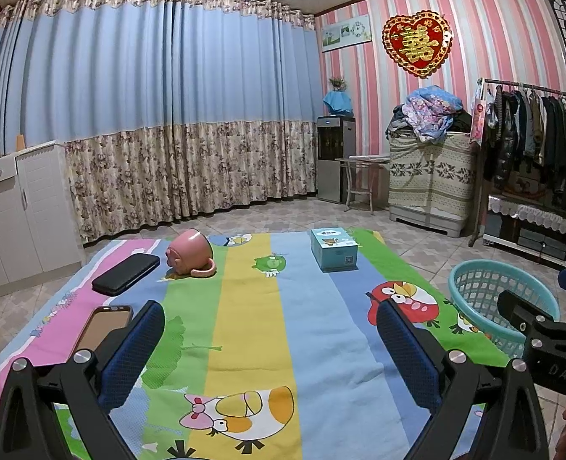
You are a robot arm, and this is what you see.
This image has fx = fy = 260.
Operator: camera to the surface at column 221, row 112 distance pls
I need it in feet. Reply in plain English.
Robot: The depth of the surface at column 221, row 112 is 7.9ft.
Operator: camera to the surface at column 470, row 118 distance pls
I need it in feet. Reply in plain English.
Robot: The depth of the surface at column 470, row 118 is 5.6ft.
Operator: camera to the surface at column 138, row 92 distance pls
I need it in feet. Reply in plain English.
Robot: The depth of the surface at column 138, row 92 is 6.0ft.
